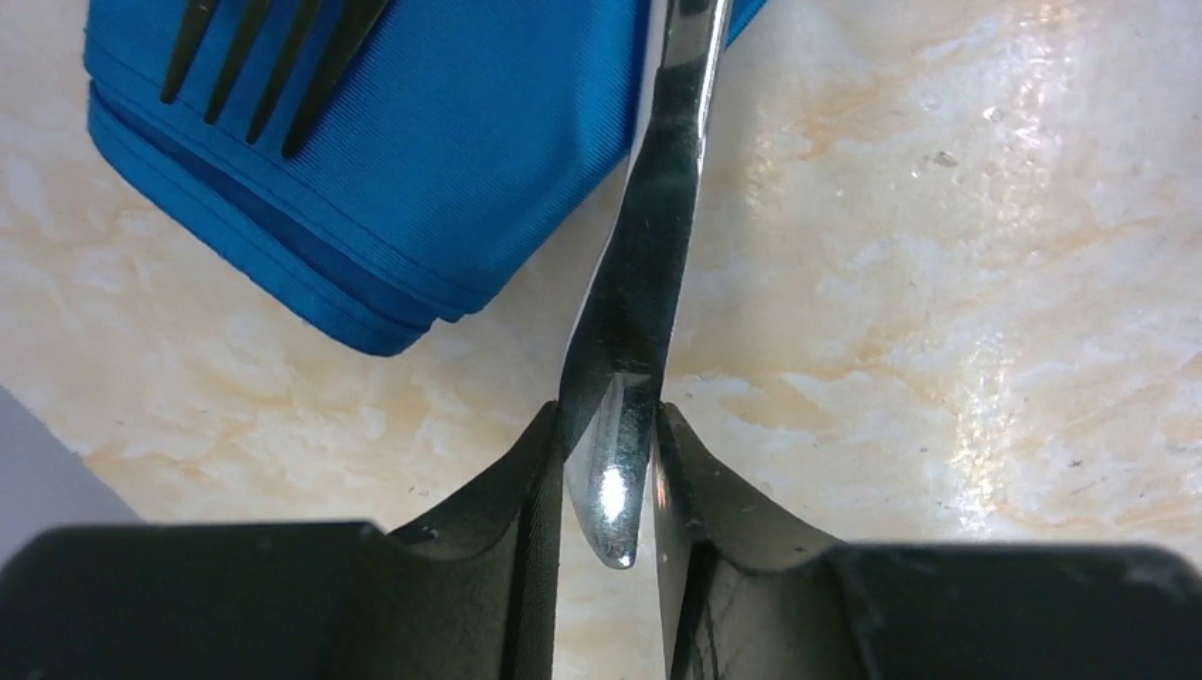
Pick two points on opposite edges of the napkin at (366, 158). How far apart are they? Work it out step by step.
Actual size ≈ 5.2 cm
Opposite edges: (366, 44), (366, 352)
Size in pixels = 352 - 44 = 308 px
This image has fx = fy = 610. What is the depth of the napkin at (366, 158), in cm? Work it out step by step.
Distance = focal length * actual size / size in pixels = 610 * 5.2 / 308 = 10.3 cm
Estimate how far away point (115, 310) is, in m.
0.154
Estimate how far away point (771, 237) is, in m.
0.129
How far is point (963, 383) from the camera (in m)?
0.148
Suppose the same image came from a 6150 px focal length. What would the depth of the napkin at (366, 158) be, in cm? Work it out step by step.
Distance = focal length * actual size / size in pixels = 6150 * 5.2 / 308 = 103.8 cm
